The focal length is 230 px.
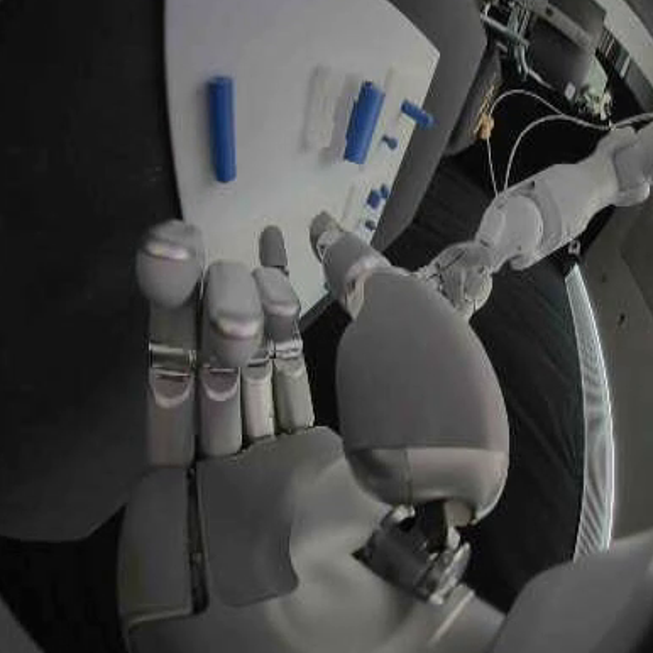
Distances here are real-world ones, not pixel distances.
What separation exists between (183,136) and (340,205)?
212 millimetres

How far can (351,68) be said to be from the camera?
0.464ft

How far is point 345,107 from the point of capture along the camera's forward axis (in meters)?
0.168

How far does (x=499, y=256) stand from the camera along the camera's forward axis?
0.307 meters

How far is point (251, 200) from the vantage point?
163mm

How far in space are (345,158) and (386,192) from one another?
16.9 centimetres

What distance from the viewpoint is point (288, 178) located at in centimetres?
17.8

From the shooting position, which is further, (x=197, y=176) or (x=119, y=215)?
(x=197, y=176)

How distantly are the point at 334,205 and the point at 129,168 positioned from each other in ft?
0.723

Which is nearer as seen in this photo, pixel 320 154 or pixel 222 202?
pixel 222 202

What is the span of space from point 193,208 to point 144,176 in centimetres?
4.0

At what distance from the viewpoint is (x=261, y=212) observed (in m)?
0.179

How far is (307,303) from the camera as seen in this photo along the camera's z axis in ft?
1.275

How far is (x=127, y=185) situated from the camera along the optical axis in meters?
0.085

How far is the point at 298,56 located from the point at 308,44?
0.036 feet

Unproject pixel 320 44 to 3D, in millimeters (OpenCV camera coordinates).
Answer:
(-1, -157, 110)

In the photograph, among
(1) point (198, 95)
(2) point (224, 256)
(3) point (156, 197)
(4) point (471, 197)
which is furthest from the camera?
(4) point (471, 197)

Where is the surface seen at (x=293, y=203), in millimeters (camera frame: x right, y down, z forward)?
(-31, -94, 204)

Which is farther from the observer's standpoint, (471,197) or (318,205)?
(471,197)

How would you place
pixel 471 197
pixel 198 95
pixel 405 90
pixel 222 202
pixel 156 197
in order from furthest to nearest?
1. pixel 471 197
2. pixel 405 90
3. pixel 222 202
4. pixel 156 197
5. pixel 198 95

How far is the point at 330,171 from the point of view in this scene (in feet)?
0.702

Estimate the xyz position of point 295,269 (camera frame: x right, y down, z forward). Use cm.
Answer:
(-4.0, -5.8, 28.5)
